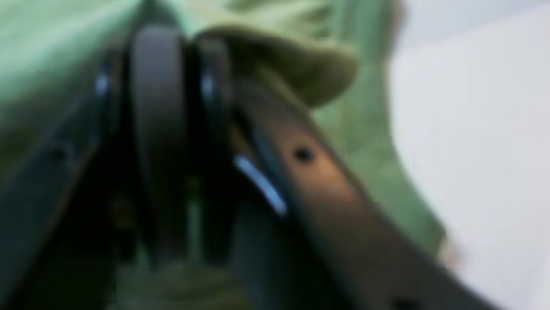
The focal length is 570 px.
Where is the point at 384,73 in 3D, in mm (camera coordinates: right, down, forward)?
(51, -40, 280)

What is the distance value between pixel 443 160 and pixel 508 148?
0.031 m

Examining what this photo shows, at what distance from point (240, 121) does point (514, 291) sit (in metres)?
0.195

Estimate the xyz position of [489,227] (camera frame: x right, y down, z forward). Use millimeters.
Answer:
(88, 30, 259)

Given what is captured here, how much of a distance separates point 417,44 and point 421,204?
0.082 meters

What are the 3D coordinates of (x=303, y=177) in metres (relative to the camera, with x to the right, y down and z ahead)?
(0.003, 0.003, 0.079)

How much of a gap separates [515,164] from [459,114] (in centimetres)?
3.1

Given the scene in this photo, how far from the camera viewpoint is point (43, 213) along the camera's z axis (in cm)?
6.9

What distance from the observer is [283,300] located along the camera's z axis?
8.0cm

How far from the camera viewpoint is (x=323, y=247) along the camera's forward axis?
0.068 metres

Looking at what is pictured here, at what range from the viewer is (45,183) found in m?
0.075

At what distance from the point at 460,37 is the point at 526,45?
0.032 metres

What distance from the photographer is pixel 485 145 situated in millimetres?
274

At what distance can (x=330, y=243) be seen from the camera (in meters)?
0.068

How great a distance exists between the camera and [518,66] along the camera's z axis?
0.958ft

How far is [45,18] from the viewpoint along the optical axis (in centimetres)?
26.7

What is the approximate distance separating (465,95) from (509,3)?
0.204ft

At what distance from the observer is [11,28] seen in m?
0.261
